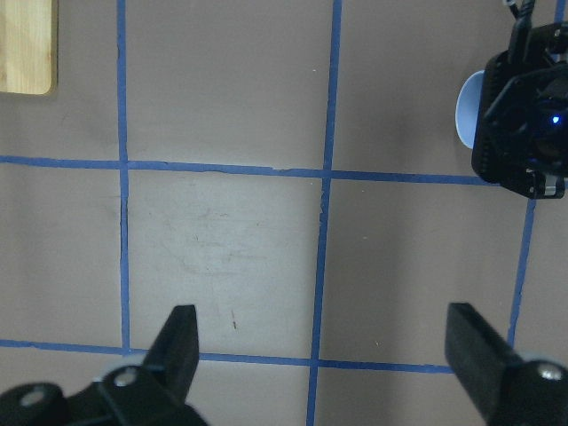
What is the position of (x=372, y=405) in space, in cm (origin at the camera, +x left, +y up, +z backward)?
(-10.6, -23.6, -50.9)

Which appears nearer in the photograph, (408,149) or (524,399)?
(524,399)

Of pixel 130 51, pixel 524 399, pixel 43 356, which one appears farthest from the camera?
pixel 43 356

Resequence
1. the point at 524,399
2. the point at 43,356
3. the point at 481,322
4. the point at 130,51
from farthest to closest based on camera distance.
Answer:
the point at 43,356
the point at 130,51
the point at 481,322
the point at 524,399

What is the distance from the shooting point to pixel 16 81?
18.60 inches

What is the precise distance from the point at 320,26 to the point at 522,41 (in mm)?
228

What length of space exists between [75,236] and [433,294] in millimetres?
438

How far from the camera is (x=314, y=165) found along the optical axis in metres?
0.484

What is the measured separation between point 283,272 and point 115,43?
33.1 centimetres

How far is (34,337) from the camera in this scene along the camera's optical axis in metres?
0.514

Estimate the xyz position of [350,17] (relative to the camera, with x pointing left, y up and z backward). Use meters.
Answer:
(-0.072, 0.223, -0.465)

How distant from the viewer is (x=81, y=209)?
19.54 inches

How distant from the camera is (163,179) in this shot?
19.31 inches

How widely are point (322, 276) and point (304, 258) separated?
1.20 inches

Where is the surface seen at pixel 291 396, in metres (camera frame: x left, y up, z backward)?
(-0.006, -0.226, -0.511)

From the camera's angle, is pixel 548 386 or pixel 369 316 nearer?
pixel 548 386

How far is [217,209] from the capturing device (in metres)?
0.492

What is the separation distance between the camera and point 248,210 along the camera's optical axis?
19.35 inches

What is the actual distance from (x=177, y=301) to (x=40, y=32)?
348mm

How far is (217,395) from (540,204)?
45.2 cm

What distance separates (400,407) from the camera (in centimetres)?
50.8

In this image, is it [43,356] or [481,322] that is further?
[43,356]

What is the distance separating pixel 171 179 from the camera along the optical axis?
490 mm
